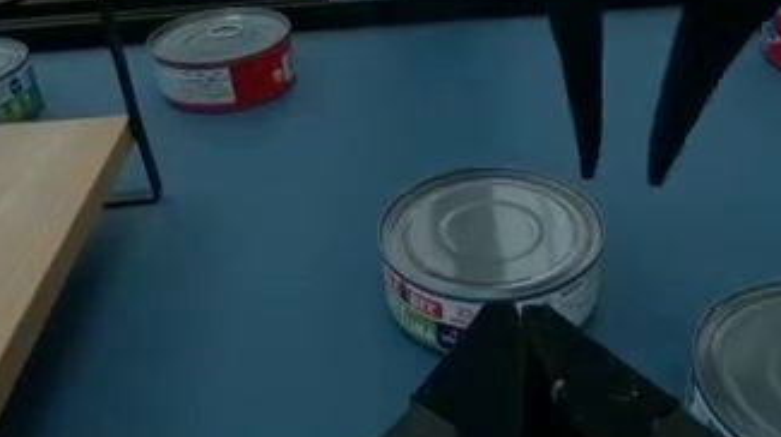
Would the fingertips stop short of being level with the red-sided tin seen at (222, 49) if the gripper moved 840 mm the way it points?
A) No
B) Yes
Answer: A
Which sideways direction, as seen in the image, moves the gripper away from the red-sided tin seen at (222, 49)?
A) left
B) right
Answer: B
